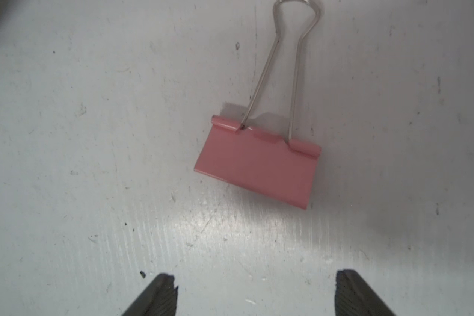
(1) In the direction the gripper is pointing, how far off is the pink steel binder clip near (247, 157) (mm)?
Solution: 32
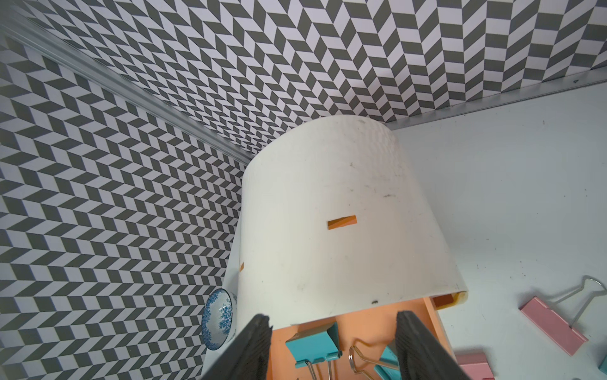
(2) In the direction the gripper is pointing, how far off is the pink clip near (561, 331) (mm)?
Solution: 83
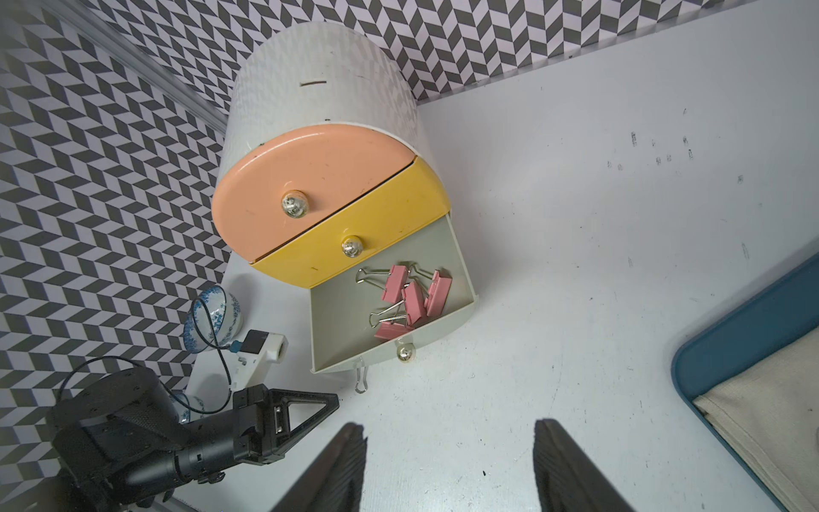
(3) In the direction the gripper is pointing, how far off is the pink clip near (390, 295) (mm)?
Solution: 265
